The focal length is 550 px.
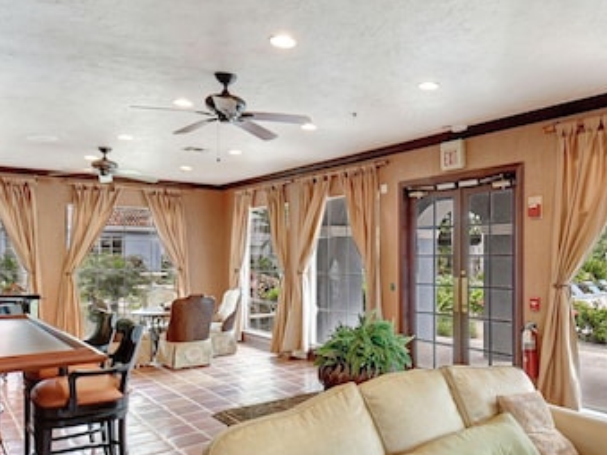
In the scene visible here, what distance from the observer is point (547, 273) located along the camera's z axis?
15.2ft

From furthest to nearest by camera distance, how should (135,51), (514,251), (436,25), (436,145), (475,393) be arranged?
(436,145)
(514,251)
(135,51)
(436,25)
(475,393)

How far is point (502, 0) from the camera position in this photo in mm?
2811

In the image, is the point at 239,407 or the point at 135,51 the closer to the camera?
the point at 135,51

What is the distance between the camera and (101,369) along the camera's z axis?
369 centimetres

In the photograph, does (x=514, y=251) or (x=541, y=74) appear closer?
(x=541, y=74)

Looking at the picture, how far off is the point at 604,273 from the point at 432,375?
2.54 metres

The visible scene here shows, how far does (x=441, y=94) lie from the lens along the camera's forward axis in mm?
4453

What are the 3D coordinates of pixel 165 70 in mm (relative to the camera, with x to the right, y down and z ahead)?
(-926, -1088, 4177)

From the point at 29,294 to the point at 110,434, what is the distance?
17.9 feet

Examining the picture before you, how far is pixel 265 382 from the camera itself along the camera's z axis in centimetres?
662

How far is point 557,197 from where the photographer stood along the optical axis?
4473 millimetres

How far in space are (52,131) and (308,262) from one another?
3.44 m

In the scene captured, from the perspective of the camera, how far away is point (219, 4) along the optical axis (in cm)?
308

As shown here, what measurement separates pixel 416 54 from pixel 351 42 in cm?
47

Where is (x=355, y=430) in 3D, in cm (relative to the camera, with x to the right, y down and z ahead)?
(23, 87, 229)

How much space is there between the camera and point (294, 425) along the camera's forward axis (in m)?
2.20

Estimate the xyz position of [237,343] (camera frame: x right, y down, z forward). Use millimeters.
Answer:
(-1018, 1899, 9115)

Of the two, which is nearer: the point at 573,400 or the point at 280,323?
the point at 573,400

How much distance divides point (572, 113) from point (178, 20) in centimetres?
321

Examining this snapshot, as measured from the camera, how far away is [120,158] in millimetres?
7760

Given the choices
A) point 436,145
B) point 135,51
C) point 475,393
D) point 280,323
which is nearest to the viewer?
point 475,393

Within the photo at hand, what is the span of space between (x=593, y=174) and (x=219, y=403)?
4.20 meters
